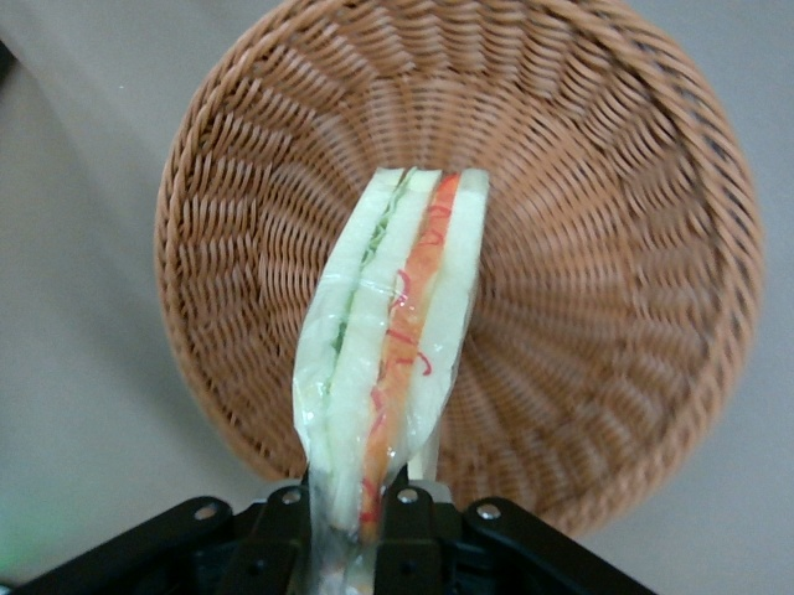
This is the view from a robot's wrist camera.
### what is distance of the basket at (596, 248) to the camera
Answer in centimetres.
24.7

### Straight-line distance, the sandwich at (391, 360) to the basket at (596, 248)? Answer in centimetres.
15.4

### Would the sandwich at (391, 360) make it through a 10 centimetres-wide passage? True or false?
true

